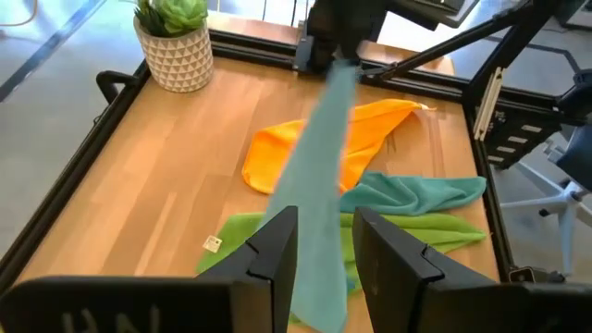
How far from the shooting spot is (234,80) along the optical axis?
0.67 metres

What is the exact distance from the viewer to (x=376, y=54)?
30.49 inches

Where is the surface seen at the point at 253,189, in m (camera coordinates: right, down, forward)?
(-0.079, 0.034, 0.526)

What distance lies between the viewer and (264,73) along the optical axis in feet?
2.29

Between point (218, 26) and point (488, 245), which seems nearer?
point (488, 245)

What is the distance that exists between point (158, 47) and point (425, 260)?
60.5 centimetres

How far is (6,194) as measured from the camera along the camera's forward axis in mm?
1356

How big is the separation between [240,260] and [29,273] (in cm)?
52.0

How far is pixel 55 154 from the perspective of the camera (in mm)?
1495

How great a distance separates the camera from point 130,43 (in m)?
2.04

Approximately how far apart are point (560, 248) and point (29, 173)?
2604 millimetres

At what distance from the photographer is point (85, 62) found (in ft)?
6.22

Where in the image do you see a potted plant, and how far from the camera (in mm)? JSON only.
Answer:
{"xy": [174, 42], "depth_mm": 537}

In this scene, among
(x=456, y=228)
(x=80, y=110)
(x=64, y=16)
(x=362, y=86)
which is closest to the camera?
(x=456, y=228)

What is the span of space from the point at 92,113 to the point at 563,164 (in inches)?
89.57

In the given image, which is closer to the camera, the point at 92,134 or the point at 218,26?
the point at 92,134

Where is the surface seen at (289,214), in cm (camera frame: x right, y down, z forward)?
(-0.3, 1.4, 9.4)

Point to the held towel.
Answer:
[318,185]

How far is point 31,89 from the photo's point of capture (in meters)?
1.72
